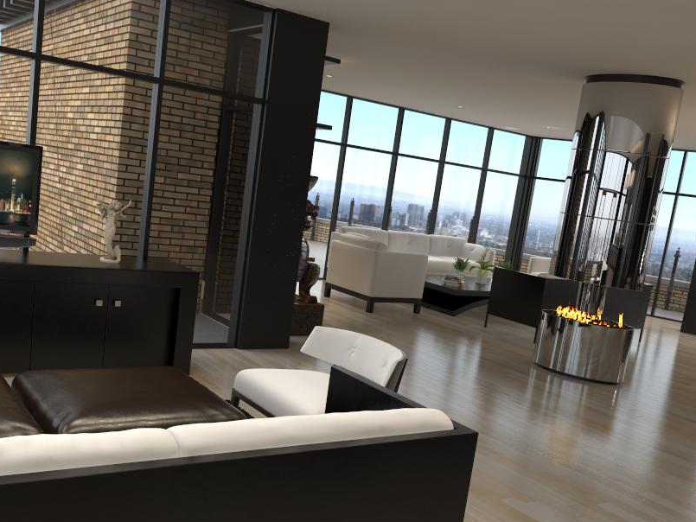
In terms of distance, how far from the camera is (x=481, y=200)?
43.4ft

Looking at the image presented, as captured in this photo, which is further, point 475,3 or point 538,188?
point 538,188

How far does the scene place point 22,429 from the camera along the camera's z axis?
276cm

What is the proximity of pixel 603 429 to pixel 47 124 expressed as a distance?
446 cm

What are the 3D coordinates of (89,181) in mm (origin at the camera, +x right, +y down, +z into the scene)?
(-1861, -572, 5547)

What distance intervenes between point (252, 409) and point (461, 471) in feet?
8.39

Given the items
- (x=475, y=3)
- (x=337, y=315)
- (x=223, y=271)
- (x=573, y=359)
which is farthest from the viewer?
(x=337, y=315)

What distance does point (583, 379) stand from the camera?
6987 mm

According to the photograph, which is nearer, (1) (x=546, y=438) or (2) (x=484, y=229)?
(1) (x=546, y=438)

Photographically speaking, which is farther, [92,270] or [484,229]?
[484,229]

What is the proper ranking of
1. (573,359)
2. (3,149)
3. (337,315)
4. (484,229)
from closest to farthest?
(3,149)
(573,359)
(337,315)
(484,229)

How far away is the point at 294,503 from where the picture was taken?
2.08 metres

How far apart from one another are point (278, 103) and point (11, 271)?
2552mm

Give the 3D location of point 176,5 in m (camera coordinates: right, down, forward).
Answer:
(-1.25, -1.86, 5.72)

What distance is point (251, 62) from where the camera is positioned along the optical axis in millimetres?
6124

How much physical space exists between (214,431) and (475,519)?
199cm

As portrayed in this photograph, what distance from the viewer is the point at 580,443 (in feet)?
16.4

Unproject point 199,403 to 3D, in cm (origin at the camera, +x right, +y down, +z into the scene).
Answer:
(-64, 61, 326)

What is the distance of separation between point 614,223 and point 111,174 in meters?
4.26

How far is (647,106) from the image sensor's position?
6.68m

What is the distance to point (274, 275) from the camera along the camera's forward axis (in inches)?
253

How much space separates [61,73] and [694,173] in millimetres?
10262

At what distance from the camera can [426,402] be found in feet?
18.1
